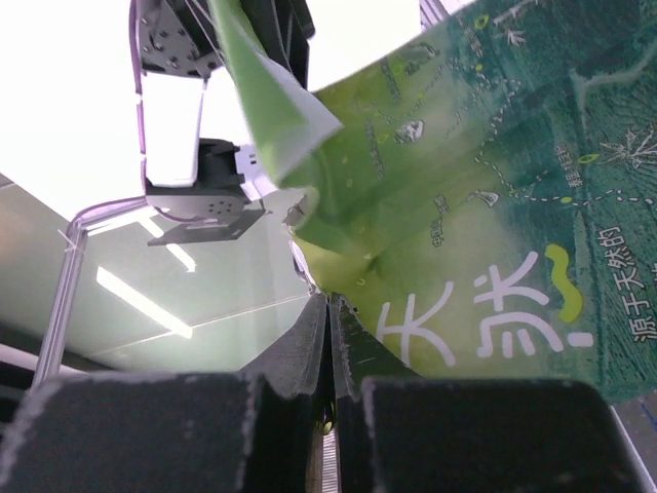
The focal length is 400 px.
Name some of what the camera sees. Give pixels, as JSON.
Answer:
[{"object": "bag", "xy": [493, 195]}]

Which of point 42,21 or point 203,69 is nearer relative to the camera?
point 203,69

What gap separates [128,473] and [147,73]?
0.387 metres

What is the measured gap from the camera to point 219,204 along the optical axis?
0.534 meters

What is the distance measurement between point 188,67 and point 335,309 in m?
0.312

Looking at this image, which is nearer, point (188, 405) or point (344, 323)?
point (188, 405)

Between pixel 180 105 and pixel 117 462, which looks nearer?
pixel 117 462

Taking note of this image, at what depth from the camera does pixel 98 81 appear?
0.717 meters

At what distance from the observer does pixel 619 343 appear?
0.130 meters

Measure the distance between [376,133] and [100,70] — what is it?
0.711 m

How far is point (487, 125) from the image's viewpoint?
0.190m

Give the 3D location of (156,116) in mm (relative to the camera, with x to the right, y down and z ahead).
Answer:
(-174, -130, 392)

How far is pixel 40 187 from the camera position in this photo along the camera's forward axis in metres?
0.877

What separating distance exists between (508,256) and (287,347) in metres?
0.107

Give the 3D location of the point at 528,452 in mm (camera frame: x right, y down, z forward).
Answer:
(15, 15, 30)

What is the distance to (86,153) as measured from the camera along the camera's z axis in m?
0.832

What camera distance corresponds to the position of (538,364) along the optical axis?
0.135m

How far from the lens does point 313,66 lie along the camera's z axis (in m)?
0.785
